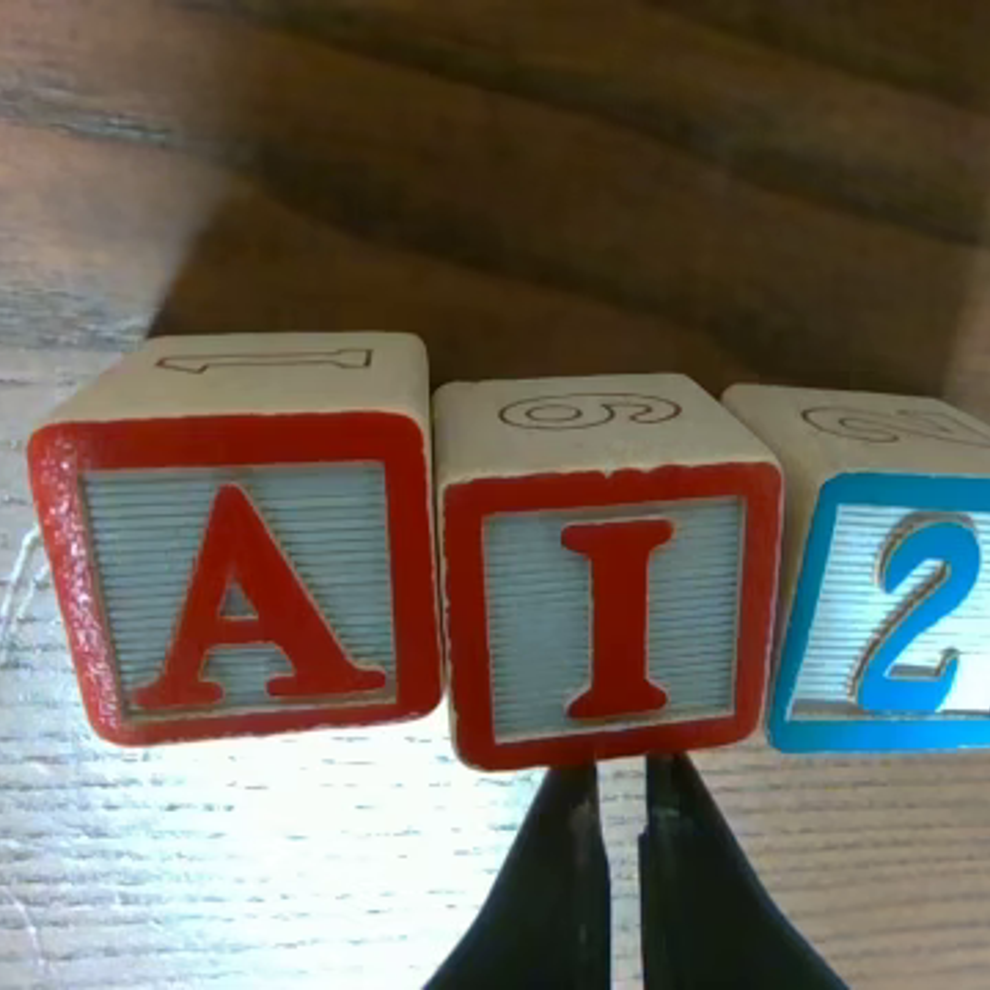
How big is the gap between the gripper tips and the red-faced block at 609,479? Use centimeters. Reply in plain English.
Straight-line range from the fingertips to the red-faced block at 609,479: 4.2 cm.

